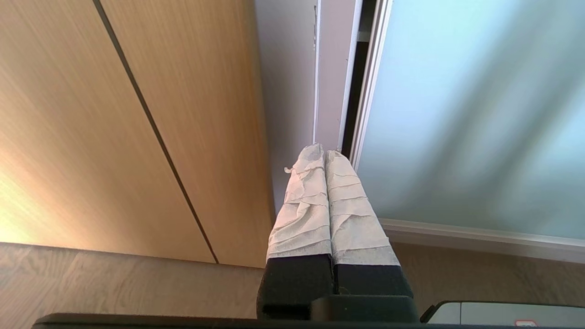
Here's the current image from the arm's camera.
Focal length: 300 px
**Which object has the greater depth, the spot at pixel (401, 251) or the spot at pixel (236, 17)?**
The spot at pixel (401, 251) lies farther out.

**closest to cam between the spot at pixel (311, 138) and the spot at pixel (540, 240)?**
Pretty sure it's the spot at pixel (311, 138).

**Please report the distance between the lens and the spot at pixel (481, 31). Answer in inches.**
It's 17.3 in away.

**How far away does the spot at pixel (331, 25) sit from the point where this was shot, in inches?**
It's about 15.9 in away.

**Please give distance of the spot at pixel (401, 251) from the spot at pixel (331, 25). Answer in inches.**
Just about 26.3 in.

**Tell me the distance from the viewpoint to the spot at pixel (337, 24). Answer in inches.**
Close to 15.9 in.

